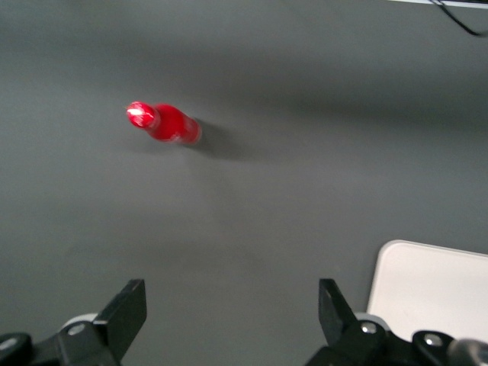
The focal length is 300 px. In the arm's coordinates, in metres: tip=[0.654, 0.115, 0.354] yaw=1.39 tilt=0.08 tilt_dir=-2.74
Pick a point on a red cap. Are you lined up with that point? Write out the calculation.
Red cap: pixel (141, 114)
Where the gripper would land: (252, 201)
Error right in the image: about -0.121 m
Error up in the image: about 0.124 m
Image right, in the arm's axes = (cos(yaw), sin(yaw)) = (cos(1.39), sin(1.39)) = (0.180, 0.984)
Image up, in the arm's axes = (-sin(yaw), cos(yaw)) = (-0.984, 0.180)
Move = error right * image right + error up * image up = -0.121 * (0.180, 0.984) + 0.124 * (-0.984, 0.180) = (-0.144, -0.097) m
Target = tip + move = (0.654, 0.115) + (-0.144, -0.097) = (0.510, 0.018) m
Length of the move = sqrt((-0.144)^2 + (-0.097)^2) = 0.174 m
Lined up (within 0.02 m)? 0.174 >= 0.02, so no
